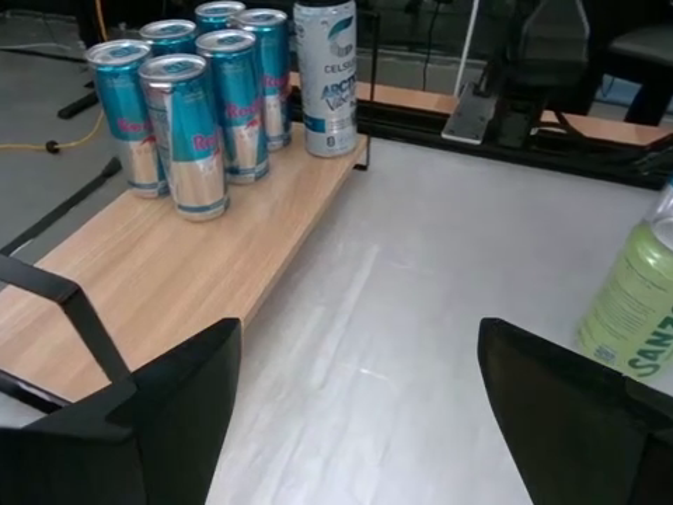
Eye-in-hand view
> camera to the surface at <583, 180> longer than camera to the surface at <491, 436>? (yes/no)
yes
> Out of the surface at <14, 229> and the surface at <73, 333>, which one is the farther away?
the surface at <14, 229>
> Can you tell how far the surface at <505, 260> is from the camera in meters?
approximately 0.445 m
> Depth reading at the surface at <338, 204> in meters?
approximately 0.509 m
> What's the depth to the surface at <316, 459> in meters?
approximately 0.300 m
